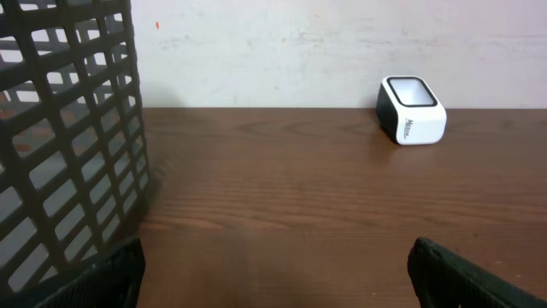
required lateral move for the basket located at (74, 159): Left.
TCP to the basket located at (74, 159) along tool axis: 10 cm.
